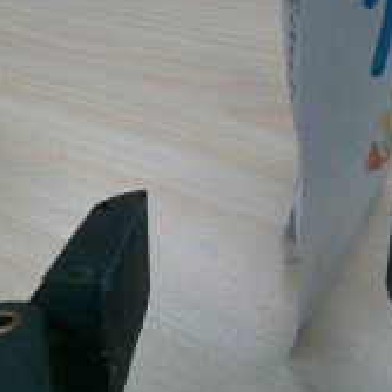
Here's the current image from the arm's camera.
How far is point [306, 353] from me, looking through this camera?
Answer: 15.9 cm
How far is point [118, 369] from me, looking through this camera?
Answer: 7.8 cm
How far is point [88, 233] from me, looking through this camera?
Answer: 8.5 cm
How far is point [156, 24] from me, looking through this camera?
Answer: 29.7 cm
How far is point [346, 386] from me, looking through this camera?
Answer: 15.0 cm
